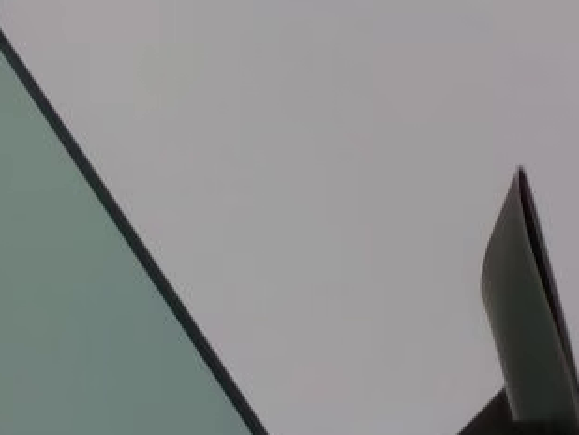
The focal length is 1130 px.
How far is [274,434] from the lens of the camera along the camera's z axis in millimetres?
710

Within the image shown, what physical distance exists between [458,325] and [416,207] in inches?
2.23

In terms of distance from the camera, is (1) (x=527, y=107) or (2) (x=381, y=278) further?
(2) (x=381, y=278)

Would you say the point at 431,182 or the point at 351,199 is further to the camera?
the point at 351,199

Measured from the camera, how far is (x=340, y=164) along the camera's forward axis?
1.683 feet

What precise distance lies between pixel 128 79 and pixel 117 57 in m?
0.014

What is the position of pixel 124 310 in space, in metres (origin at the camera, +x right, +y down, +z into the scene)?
(-0.294, 0.165, 2.009)

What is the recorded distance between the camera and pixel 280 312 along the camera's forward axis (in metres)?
0.631

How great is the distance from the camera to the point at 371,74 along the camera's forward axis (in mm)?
465

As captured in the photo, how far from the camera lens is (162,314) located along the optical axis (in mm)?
2030

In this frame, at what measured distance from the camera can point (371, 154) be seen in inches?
19.27

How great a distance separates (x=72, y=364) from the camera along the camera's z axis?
1.930 m

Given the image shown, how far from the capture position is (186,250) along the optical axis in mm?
699

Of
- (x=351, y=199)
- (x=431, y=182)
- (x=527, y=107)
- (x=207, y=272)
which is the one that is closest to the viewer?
(x=527, y=107)

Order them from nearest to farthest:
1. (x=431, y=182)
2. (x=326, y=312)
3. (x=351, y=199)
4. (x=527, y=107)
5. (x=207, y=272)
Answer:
(x=527, y=107)
(x=431, y=182)
(x=351, y=199)
(x=326, y=312)
(x=207, y=272)

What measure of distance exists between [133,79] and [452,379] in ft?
0.855

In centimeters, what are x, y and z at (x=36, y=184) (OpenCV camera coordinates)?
(-46.3, -6.0, 207.3)

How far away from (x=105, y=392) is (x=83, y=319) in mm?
139

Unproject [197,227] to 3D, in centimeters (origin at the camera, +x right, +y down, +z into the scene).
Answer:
(-5.4, 0.6, 67.0)

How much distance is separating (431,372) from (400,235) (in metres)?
0.073

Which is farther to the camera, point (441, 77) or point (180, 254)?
point (180, 254)

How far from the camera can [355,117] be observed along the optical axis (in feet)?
1.600

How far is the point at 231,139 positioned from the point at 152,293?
1.486 m
